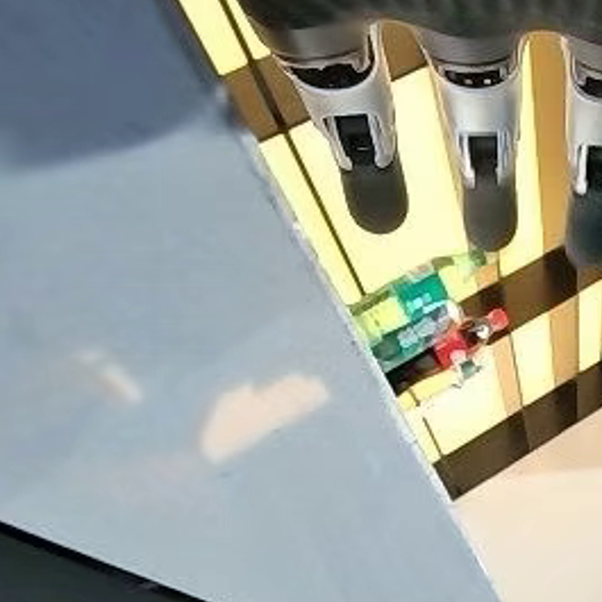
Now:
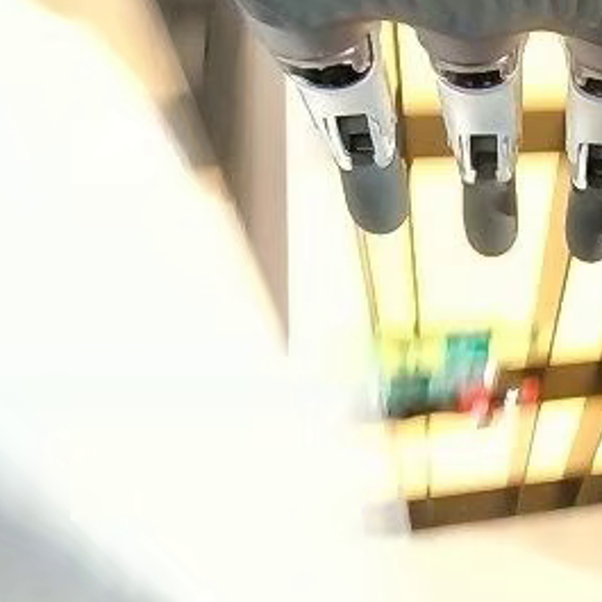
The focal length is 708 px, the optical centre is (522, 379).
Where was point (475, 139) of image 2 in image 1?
on the gripper
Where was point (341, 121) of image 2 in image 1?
on the gripper
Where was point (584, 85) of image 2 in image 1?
on the gripper
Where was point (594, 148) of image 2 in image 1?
on the gripper
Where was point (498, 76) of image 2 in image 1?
on the gripper
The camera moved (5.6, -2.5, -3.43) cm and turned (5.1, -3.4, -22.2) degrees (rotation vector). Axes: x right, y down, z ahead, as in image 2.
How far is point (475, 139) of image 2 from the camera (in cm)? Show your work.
Same point in image 1: it moves with the camera, so can't triangulate
Depth by eye ≈ 15.3 cm
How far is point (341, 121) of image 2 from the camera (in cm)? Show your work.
Same point in image 1: it moves with the camera, so can't triangulate
Depth by eye ≈ 15.5 cm
